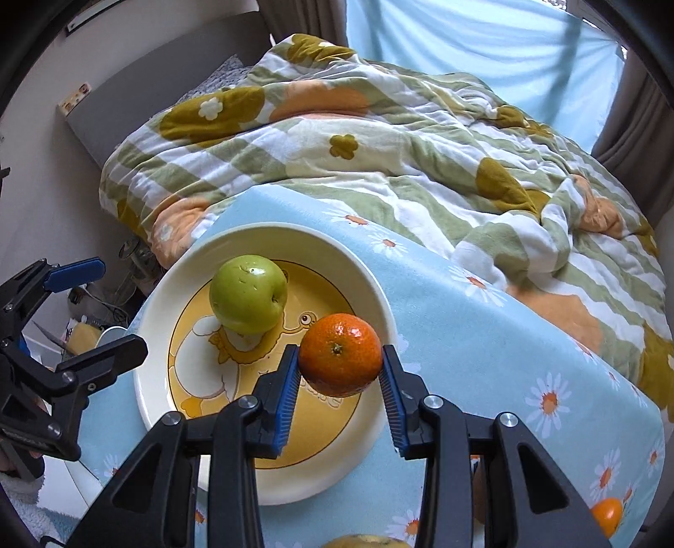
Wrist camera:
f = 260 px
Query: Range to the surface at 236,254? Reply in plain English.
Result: Roughly 20.3 cm.
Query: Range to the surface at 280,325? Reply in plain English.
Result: Roughly 18.7 cm.
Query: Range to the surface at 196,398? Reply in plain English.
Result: Roughly 16.7 cm.
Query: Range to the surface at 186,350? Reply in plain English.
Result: Roughly 18.4 cm.
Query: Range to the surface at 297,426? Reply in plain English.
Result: Roughly 15.5 cm.
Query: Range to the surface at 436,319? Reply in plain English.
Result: Roughly 18.5 cm.
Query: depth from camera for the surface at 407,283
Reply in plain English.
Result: Estimated at 19.9 cm.
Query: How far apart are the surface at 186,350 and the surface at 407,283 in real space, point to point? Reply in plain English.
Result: Looks like 18.9 cm.
